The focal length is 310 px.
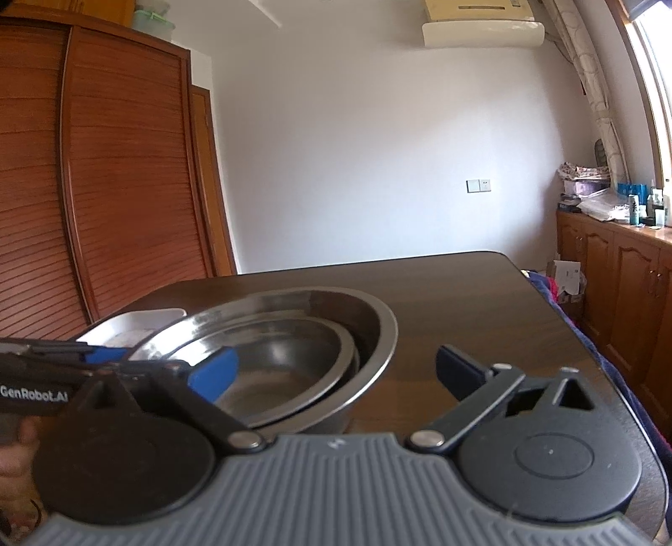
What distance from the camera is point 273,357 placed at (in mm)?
174

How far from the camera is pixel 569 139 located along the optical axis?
164.0 centimetres

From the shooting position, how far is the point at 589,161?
5.334ft

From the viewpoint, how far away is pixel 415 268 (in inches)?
17.04

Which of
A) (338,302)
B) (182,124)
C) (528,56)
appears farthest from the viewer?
(528,56)

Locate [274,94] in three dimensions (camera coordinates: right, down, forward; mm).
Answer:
(-564, -1562, 2217)

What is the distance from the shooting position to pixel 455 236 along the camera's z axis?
215.0 cm

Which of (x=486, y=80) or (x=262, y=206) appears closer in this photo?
(x=486, y=80)

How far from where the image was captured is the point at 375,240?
2.34 metres

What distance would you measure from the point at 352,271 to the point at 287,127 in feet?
7.31

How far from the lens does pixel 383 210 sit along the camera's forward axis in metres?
2.26

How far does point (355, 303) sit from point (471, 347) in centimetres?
11.2

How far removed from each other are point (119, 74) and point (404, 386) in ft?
5.08

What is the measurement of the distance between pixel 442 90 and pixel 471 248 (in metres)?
1.21

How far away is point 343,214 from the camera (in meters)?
2.35

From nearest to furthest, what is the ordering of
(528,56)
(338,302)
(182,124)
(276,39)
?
(338,302) → (182,124) → (528,56) → (276,39)

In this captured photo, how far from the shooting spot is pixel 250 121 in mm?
2345

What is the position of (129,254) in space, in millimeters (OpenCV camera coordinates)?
(-847, -100, 1016)

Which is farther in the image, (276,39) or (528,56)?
(276,39)

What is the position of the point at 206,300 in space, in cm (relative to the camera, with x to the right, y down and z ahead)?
(-21.0, 3.3, 44.7)

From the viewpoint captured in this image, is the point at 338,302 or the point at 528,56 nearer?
the point at 338,302

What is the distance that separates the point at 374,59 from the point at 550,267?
2.03m

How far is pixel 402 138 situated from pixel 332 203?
0.74 metres
